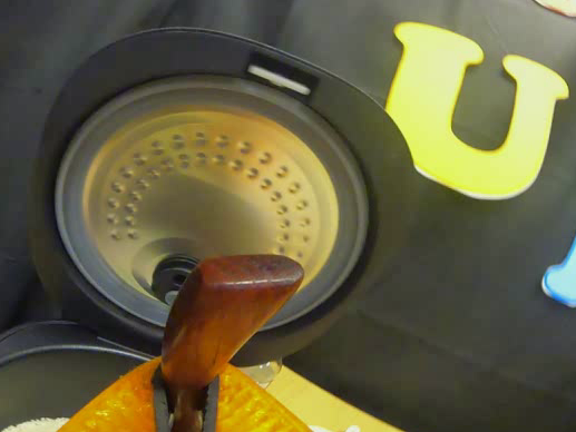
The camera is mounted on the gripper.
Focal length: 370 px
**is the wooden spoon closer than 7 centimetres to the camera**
No.

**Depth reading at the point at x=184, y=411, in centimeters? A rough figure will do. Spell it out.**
Ten centimetres.

